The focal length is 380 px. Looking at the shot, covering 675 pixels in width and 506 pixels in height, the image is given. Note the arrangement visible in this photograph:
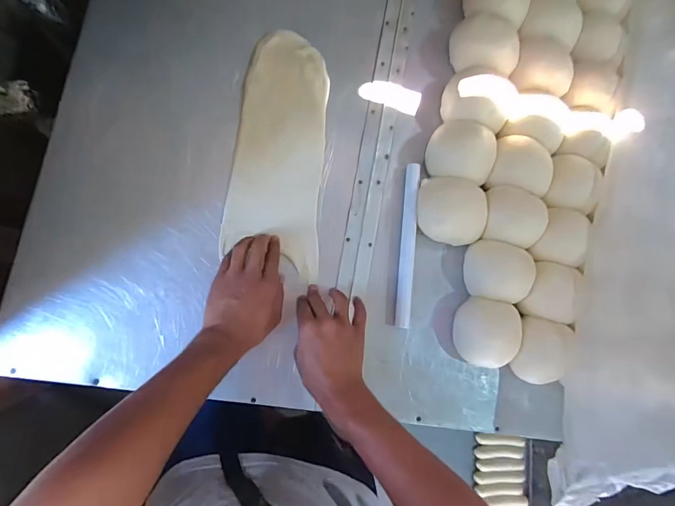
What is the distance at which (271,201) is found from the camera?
55.1 centimetres

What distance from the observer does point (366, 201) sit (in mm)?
583

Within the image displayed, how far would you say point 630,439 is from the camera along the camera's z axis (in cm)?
59.6

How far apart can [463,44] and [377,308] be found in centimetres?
44.4

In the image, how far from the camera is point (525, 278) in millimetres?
593

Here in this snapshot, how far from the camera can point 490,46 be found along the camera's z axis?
23.51 inches

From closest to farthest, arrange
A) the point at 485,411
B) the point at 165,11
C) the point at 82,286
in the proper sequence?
the point at 82,286
the point at 165,11
the point at 485,411

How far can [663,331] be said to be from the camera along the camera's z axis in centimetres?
59.7

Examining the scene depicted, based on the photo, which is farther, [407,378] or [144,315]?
[407,378]

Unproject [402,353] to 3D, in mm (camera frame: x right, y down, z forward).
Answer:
(99, 153, 579)

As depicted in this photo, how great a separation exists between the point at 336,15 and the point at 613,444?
2.600 feet

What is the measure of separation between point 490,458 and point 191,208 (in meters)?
1.493

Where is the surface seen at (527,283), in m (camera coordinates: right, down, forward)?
(0.296, 0.048, 0.591)

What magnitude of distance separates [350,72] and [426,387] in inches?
19.91

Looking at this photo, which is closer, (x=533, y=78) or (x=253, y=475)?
(x=253, y=475)

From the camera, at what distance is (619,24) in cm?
64.2

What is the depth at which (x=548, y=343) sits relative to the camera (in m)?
0.606

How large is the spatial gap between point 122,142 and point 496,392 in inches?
26.04

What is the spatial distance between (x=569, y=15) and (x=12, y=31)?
0.894 m

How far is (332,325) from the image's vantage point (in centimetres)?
45.3

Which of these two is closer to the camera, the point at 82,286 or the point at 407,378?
the point at 82,286

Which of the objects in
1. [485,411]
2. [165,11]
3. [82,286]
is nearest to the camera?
[82,286]

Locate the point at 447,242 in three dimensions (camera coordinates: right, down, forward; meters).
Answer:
(0.173, -0.016, 0.595)
